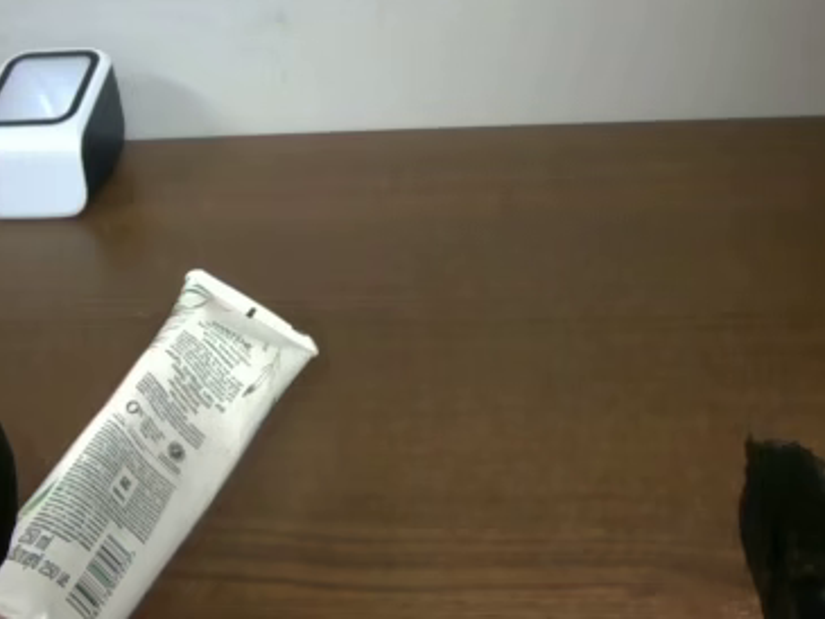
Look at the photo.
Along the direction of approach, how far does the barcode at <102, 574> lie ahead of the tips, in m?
0.095m
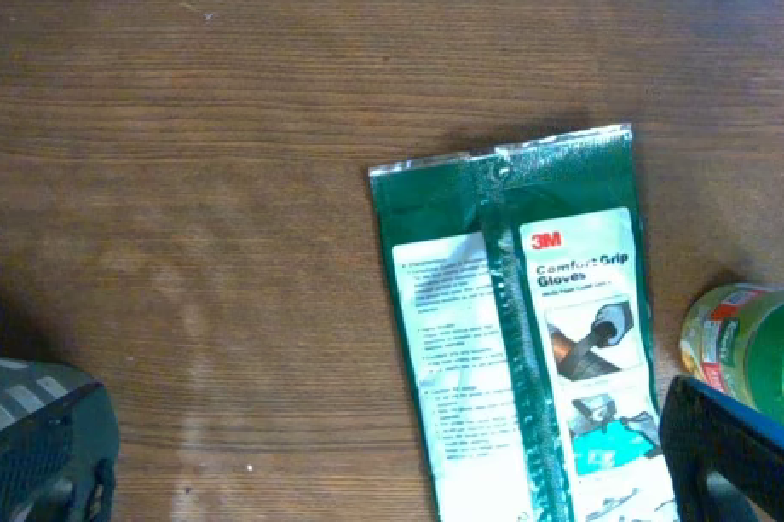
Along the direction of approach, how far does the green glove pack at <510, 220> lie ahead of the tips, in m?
0.197m
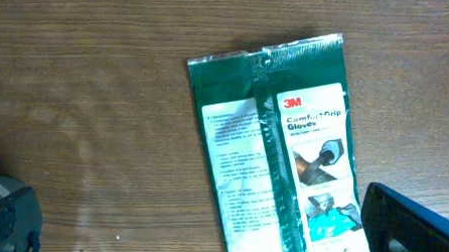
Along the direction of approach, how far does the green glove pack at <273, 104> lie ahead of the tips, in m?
0.191m
